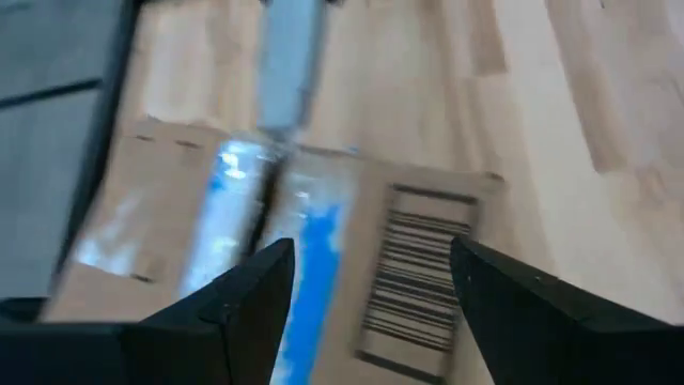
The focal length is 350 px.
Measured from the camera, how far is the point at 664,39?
297 millimetres

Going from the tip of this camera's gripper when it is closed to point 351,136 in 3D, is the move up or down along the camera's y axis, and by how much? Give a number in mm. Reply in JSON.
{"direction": "up", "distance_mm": 78}

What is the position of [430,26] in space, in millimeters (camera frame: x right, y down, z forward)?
(90, -178, 363)

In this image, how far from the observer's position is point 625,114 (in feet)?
0.934

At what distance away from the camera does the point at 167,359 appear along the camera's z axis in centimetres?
4.1

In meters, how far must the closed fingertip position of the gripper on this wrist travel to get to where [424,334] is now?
0.190

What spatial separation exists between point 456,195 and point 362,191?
0.083 m

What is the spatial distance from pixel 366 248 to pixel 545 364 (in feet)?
0.785

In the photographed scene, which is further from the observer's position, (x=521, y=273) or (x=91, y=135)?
(x=91, y=135)

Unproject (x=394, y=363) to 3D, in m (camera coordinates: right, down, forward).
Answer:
(0.039, 0.130, 0.267)

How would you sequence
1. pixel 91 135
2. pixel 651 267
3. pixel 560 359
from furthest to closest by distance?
pixel 91 135 → pixel 651 267 → pixel 560 359

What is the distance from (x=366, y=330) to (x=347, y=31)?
1.028ft

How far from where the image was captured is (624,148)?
27.7 centimetres

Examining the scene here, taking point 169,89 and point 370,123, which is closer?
point 370,123

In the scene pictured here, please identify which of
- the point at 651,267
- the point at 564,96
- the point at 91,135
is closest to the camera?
the point at 651,267

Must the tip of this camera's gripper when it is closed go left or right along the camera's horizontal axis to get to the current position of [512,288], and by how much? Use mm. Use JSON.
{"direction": "right", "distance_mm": 26}

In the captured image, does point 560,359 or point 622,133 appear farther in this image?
point 622,133

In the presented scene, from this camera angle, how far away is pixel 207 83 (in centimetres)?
41.4

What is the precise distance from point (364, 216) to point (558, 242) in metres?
0.156

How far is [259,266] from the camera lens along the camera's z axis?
82mm

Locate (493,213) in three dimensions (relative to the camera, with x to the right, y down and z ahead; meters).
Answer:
(0.123, 0.015, 0.286)

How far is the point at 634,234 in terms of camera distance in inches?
10.07

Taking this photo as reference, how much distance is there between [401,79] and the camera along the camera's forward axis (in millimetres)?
350

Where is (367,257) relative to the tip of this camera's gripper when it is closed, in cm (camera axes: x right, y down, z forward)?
(0.9, 3.4, 19.1)

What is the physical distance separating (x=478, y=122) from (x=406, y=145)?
0.068 m

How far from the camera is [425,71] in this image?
34.6 centimetres

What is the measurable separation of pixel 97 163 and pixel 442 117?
39.3cm
